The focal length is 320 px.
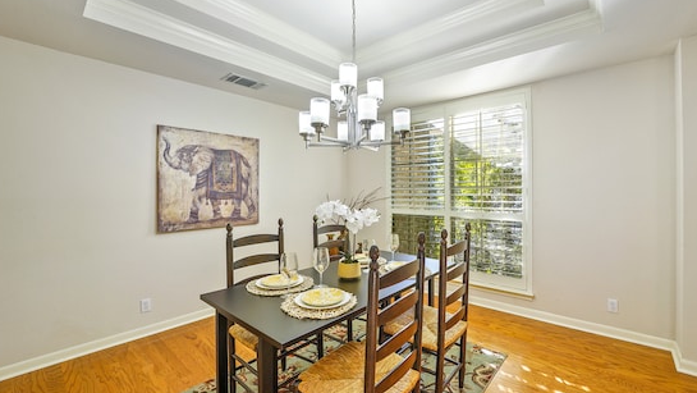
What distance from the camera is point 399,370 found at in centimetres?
133

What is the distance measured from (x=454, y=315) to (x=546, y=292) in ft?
5.56

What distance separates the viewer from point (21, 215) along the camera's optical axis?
243 cm

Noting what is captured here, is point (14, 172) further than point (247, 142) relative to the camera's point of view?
No

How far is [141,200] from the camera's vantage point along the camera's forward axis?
9.61ft

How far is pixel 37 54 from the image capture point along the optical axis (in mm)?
2491

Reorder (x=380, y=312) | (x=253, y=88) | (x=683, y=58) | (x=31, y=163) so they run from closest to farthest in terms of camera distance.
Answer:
(x=380, y=312) → (x=683, y=58) → (x=31, y=163) → (x=253, y=88)

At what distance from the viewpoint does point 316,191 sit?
4.26 m

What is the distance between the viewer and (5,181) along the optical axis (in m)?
2.38

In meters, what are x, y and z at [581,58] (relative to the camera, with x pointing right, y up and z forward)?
(1.88, 1.10, 2.42)

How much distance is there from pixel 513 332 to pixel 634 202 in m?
1.50

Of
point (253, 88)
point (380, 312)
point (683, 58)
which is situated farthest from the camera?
point (253, 88)

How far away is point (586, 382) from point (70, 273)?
12.7ft

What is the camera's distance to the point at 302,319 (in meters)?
1.43

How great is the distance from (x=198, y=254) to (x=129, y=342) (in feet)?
2.92

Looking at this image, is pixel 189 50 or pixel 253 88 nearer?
pixel 189 50

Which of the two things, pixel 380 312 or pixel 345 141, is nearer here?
pixel 380 312

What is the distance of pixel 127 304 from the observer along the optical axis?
2848 mm

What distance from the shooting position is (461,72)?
8.92 ft

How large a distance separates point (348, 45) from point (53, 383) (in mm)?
3376

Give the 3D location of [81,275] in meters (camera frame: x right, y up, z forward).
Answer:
(-2.10, -0.64, 2.65)

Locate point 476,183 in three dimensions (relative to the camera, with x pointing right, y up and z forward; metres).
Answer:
(1.41, 0.13, 3.34)

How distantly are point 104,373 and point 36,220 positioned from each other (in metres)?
1.21
